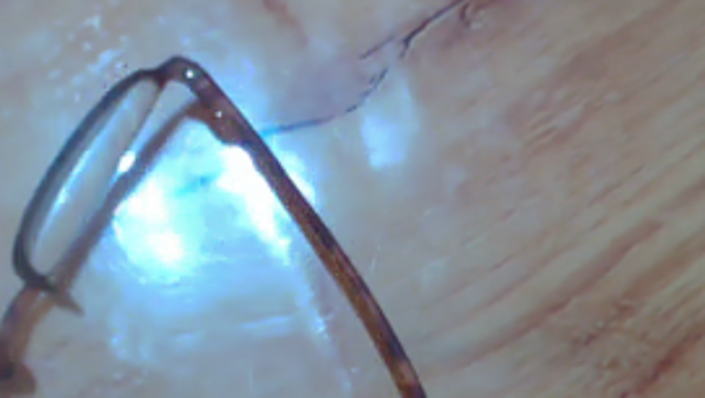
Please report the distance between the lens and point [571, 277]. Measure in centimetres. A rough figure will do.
27 cm.

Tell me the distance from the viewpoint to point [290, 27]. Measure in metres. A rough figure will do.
0.27 m.

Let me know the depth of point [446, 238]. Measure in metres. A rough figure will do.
0.27 m.

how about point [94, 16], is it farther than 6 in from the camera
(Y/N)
Y.

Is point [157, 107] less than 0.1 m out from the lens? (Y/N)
N.

